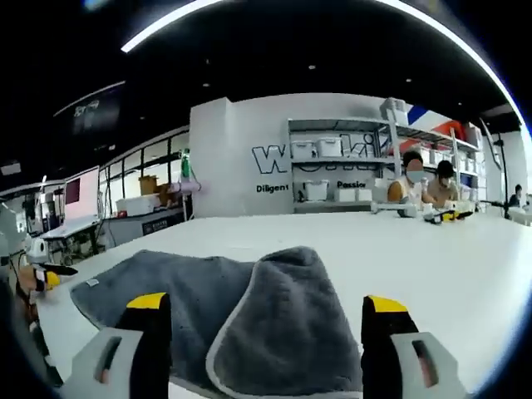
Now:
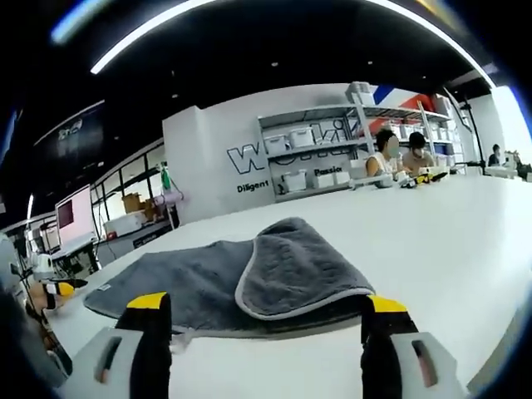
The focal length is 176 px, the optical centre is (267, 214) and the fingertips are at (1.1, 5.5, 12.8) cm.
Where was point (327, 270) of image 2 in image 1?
[322, 343]
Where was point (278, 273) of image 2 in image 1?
[264, 331]
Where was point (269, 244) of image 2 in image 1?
[268, 280]
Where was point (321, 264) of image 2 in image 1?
[318, 332]
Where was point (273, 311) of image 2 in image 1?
[242, 388]
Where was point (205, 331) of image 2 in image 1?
[174, 377]
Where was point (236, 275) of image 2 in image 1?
[221, 316]
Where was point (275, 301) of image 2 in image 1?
[250, 374]
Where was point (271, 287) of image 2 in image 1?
[251, 350]
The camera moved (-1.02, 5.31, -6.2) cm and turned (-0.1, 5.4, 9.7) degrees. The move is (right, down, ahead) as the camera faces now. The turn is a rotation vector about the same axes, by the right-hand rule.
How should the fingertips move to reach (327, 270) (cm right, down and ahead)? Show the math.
Same point in image 1: (322, 343)
Lens distortion: too large to triangulate
Depth by eye ≈ 21.0 cm
Right of the camera ≈ 7.7 cm
Down from the camera ≈ 7.2 cm
Offset = (right, down, depth) - fingertips = (7.7, 7.2, 21.0) - (1.1, 5.5, 12.8) = (6.6, 1.7, 8.2) cm
Is that point where the fingertips would close? no
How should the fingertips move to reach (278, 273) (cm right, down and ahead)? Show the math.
Same point in image 1: (264, 331)
Lens distortion: too large to triangulate
Depth by eye ≈ 23.1 cm
Right of the camera ≈ 1.5 cm
Down from the camera ≈ 8.1 cm
Offset = (right, down, depth) - fingertips = (1.5, 8.1, 23.1) - (1.1, 5.5, 12.8) = (0.4, 2.6, 10.3) cm
Is that point where the fingertips would close? no
